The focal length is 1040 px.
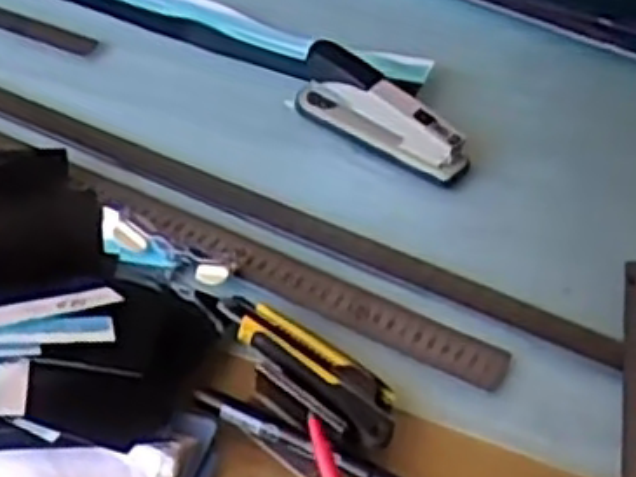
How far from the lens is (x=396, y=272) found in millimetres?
730

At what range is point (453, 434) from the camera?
0.645 meters

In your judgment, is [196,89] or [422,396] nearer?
[422,396]

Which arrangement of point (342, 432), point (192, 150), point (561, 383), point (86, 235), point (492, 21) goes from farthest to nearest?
point (492, 21) > point (192, 150) > point (86, 235) > point (561, 383) > point (342, 432)

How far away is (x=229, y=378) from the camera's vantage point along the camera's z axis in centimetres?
65.0

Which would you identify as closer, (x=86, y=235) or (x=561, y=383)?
(x=561, y=383)

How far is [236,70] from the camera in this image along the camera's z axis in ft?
2.933

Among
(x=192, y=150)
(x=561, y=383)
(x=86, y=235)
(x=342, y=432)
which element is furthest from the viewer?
(x=192, y=150)

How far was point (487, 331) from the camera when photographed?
69.5 cm

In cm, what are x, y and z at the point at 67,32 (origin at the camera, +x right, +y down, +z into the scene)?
(-22.1, -18.2, 92.1)

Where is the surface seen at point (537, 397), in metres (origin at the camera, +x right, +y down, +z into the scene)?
(0.139, 0.101, 0.657)

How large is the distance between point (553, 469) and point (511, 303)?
12.4 cm

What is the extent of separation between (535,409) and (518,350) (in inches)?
1.84

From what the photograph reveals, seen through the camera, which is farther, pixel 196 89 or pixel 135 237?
pixel 196 89

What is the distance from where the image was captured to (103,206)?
73.9 centimetres

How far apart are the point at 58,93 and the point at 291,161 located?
0.202m

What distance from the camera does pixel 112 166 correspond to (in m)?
0.788

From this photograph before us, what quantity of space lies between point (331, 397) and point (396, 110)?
0.269m

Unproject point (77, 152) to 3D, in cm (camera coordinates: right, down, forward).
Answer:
(-18.2, -6.5, 79.0)

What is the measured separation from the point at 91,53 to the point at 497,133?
356 mm

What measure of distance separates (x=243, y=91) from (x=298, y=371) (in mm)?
322

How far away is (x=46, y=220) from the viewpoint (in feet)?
2.387

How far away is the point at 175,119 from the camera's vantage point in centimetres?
84.2
